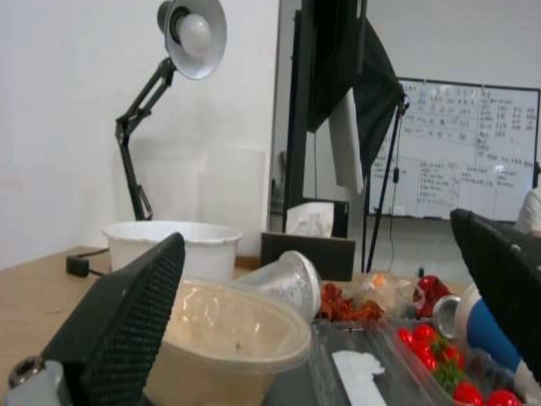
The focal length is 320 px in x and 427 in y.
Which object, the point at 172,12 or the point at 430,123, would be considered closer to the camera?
the point at 172,12

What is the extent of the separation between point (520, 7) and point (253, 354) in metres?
3.310

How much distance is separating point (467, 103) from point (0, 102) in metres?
2.899

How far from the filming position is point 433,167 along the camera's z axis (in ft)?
8.458

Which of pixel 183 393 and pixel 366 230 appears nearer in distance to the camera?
pixel 183 393

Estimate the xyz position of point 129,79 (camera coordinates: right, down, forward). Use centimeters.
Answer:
(-36.3, -23.8, 84.8)

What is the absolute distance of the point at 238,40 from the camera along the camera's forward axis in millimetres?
839

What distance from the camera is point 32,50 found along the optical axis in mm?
850

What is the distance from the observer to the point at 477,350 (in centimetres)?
36.5

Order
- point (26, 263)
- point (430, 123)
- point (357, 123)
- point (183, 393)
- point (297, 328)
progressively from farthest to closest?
point (430, 123) → point (357, 123) → point (26, 263) → point (297, 328) → point (183, 393)

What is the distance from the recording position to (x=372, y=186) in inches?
102.84

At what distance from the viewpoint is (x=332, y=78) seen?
0.888 m

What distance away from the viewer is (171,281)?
106 mm

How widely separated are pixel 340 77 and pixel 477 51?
94.24 inches

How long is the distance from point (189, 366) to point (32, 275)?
22.14 inches

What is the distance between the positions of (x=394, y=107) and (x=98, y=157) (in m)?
1.195

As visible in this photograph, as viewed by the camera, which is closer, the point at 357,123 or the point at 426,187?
the point at 357,123

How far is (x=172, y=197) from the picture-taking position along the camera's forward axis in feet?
2.820

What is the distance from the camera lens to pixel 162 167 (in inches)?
33.68

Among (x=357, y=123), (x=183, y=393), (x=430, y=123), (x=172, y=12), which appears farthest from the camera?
(x=430, y=123)

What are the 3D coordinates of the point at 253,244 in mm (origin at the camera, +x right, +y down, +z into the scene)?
(-41, 82, 833)

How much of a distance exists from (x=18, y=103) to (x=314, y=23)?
822 millimetres

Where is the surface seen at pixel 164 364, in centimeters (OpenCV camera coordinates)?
(-8.2, 9.5, 25.3)
